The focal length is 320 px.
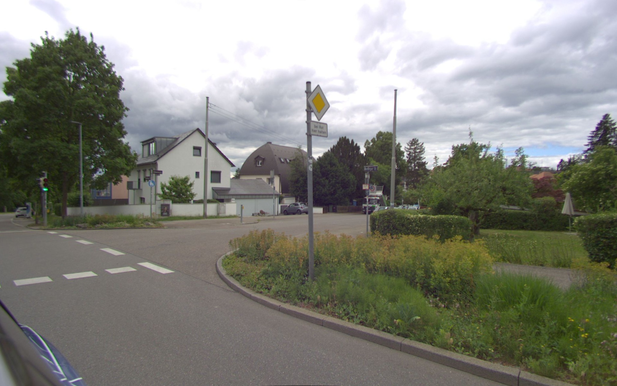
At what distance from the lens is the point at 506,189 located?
1232 cm

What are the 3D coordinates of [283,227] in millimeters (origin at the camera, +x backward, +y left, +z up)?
(-19404, 1195, -2090)

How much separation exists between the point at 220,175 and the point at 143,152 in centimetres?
1055

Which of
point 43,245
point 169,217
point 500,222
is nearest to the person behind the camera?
point 43,245

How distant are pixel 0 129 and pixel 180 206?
78.4 feet

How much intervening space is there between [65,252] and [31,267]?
7.52ft

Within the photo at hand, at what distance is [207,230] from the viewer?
16.4 meters

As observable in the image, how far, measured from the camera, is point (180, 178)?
32796mm

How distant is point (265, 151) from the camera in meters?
52.5

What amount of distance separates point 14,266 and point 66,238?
682cm

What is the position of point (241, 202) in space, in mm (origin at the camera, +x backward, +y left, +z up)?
(-36529, 7094, -1125)

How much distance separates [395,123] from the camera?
21.4 m

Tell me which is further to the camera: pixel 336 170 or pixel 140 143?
pixel 336 170

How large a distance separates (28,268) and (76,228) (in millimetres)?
11925

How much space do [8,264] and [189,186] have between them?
26.5 meters

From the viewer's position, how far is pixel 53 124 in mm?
21194

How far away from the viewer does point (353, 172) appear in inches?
2122

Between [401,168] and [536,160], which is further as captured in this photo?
[401,168]

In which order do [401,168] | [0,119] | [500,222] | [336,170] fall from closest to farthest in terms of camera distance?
[500,222]
[0,119]
[336,170]
[401,168]

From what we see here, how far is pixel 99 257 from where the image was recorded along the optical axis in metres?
8.48

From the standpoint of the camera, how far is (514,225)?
20587mm

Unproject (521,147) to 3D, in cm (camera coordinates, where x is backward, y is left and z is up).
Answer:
(-1228, -833, 165)

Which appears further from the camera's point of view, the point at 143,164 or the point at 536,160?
the point at 143,164
